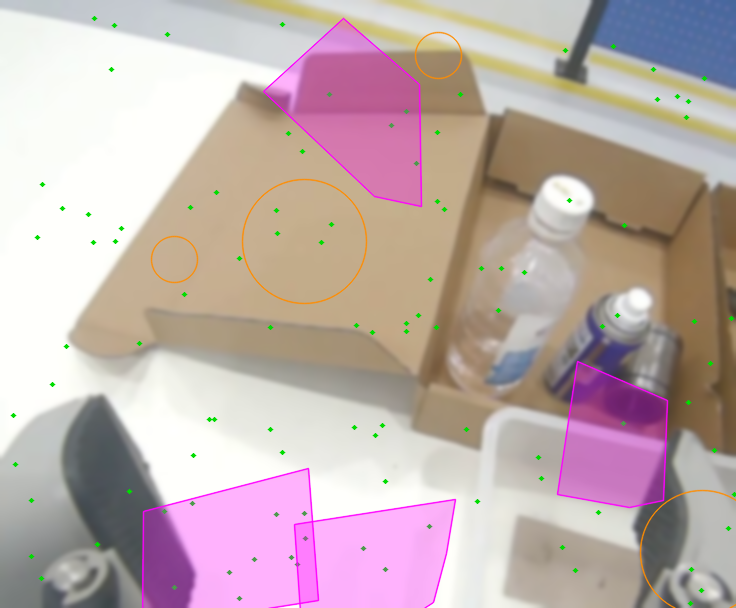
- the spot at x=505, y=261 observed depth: 332 mm.
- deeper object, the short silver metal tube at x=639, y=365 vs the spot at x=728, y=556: The short silver metal tube at x=639, y=365.
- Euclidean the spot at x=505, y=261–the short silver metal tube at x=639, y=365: 163 mm.
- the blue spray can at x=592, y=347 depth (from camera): 377 mm.
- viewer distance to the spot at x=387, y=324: 389 mm.
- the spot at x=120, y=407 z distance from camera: 394 mm.
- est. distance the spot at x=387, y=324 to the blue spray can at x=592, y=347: 146 mm.
